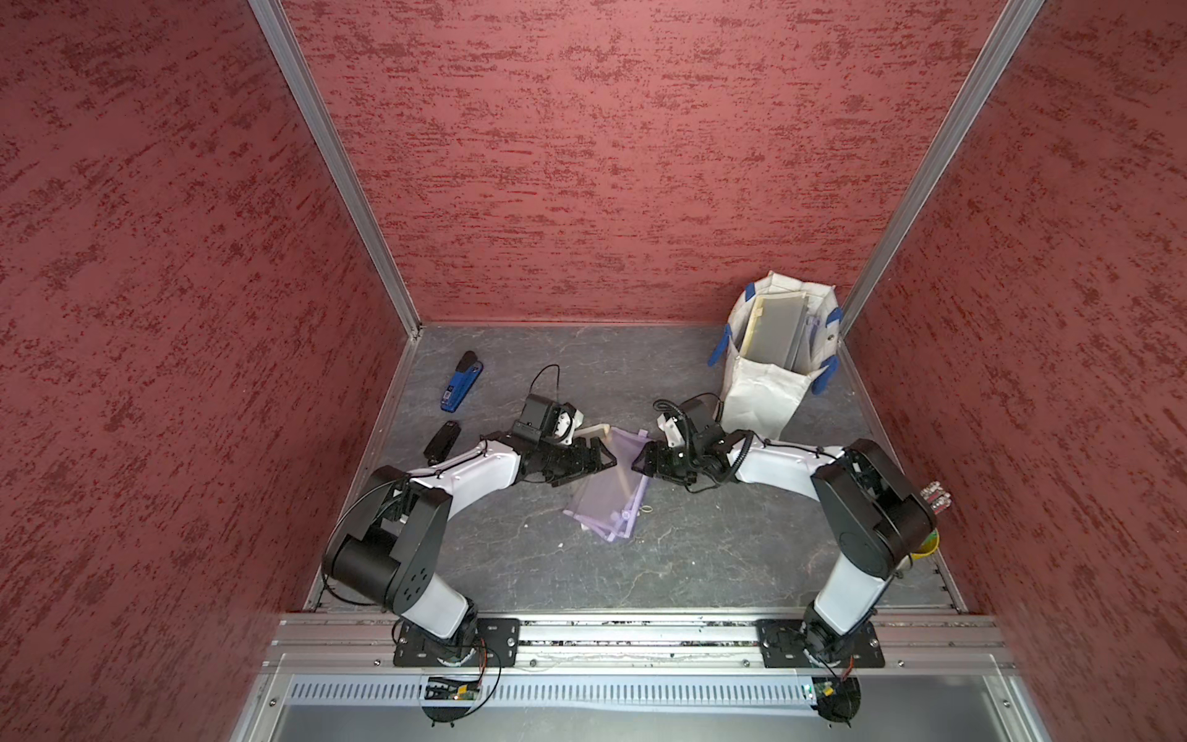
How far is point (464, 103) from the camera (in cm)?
82.4
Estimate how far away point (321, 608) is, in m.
0.812
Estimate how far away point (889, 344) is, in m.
1.066
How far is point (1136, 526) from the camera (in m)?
0.572
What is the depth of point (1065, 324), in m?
0.661
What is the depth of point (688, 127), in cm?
85.1
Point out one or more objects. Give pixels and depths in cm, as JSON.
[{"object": "aluminium front rail", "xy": [914, 642], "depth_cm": 76.9}, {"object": "blue black stapler", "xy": [469, 368], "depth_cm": 110.5}]
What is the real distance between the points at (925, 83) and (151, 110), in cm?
118.1
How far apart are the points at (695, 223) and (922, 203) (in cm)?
47.6
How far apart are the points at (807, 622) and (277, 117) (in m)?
1.197
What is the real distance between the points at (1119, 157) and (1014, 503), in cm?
52.3
